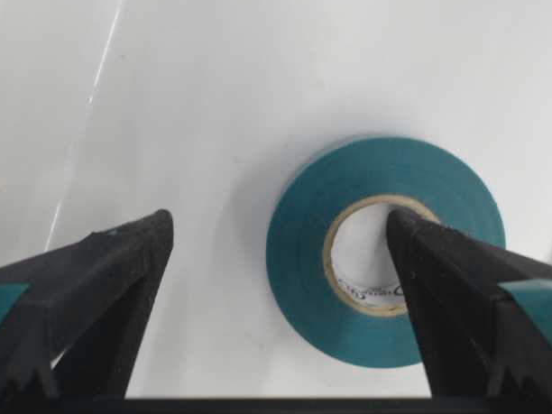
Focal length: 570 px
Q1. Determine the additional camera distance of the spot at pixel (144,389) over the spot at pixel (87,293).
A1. 9.9cm

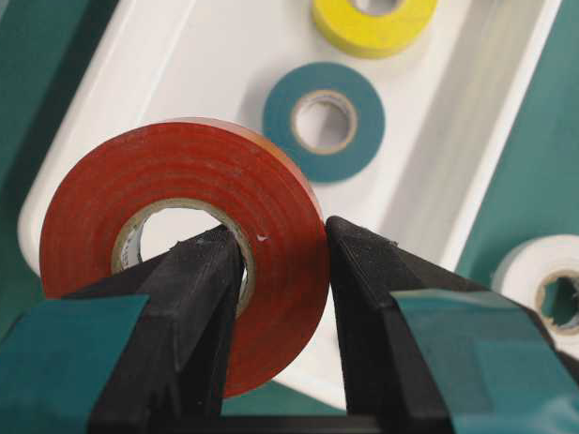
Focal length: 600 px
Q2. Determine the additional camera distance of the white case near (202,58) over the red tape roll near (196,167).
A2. 22.1cm

